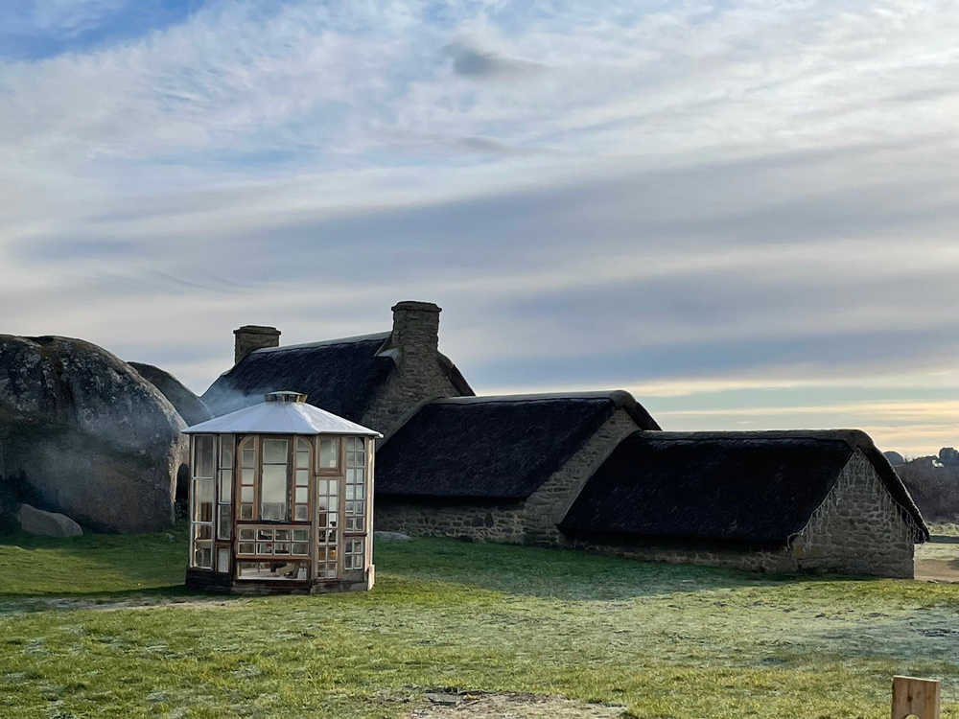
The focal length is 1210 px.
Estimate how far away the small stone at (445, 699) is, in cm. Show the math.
Endpoints: (426, 697), (462, 699)
Actual span ≈ 32.0 cm
Apparent span = √((462 - 426)² + (699 - 697)²) = 36 px
Depth = focal length × actual span / apparent span = 1210 × 32.0 / 36 = 1075.6 cm
